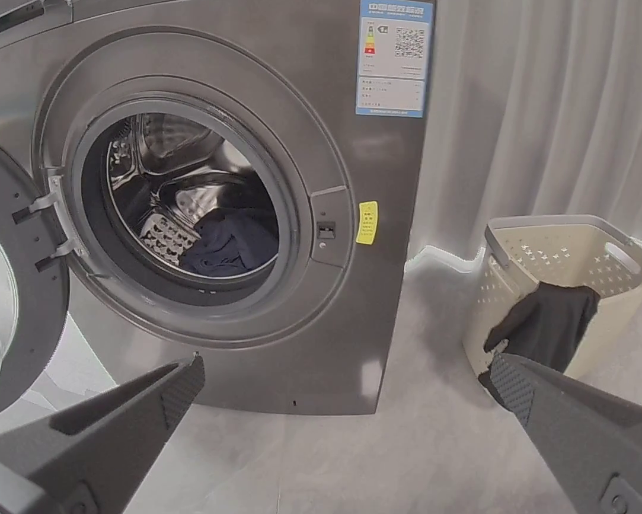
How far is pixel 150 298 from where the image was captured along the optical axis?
0.452 meters

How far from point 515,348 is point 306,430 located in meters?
0.435

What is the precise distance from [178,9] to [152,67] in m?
0.069

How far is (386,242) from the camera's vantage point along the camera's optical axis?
1.172ft

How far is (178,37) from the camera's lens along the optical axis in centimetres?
23.6

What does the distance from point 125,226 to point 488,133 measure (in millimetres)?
930

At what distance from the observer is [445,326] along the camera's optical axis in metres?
0.825

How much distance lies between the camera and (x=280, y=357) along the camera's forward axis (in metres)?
0.498

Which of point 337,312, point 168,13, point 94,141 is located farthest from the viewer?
point 337,312

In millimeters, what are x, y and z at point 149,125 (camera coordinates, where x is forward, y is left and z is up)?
(591, 384, 276)

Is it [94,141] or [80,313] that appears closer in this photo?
[94,141]

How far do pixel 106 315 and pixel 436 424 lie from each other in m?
0.674

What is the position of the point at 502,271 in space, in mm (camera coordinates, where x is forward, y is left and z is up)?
(526, -338, -35)

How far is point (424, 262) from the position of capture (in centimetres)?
106.5

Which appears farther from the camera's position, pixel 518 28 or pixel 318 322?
pixel 518 28

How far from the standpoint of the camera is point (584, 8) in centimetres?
49.9

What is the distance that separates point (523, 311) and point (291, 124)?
17.87 inches

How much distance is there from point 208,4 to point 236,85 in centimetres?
8.3

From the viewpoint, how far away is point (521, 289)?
47.1cm

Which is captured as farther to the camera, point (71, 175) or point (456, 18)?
point (456, 18)

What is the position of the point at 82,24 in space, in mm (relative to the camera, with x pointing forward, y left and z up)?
(218, 260, 231)

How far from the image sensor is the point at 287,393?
56.7cm

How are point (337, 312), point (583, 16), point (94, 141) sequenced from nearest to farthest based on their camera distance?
point (94, 141)
point (337, 312)
point (583, 16)
